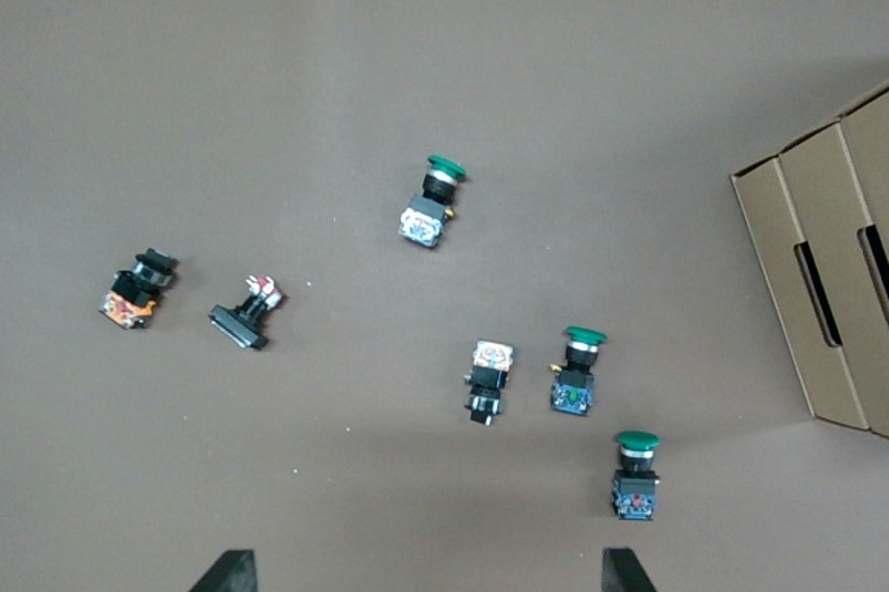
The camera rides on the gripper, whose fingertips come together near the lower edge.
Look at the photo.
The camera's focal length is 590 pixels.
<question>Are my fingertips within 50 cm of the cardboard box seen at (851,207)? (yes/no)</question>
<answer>yes</answer>
